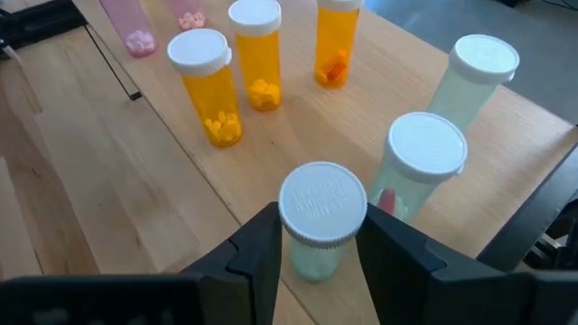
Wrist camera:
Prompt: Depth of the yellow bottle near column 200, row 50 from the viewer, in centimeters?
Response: 12.5cm.

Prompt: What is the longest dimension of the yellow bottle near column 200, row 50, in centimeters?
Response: 6.2cm.

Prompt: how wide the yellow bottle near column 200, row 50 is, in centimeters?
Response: 2.3cm.

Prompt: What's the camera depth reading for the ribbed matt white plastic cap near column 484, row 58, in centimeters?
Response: 12.2cm.

